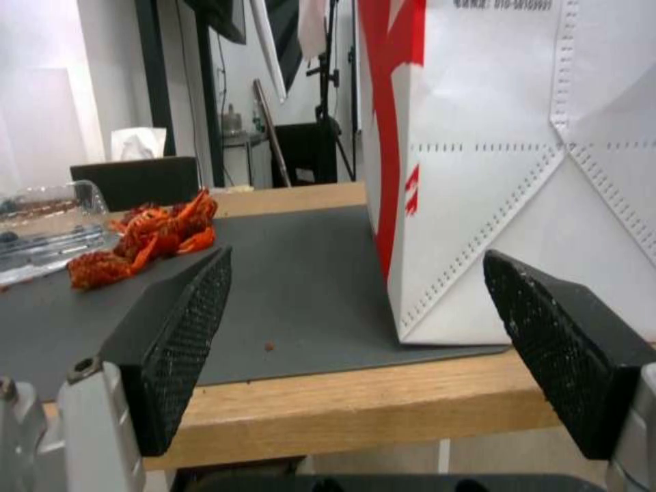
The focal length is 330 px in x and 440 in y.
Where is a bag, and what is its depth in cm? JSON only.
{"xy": [513, 171], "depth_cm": 17.8}
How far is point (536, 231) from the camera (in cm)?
18.5
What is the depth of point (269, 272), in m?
0.356
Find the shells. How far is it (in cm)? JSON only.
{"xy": [150, 236], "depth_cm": 41.5}
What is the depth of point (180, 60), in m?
1.139
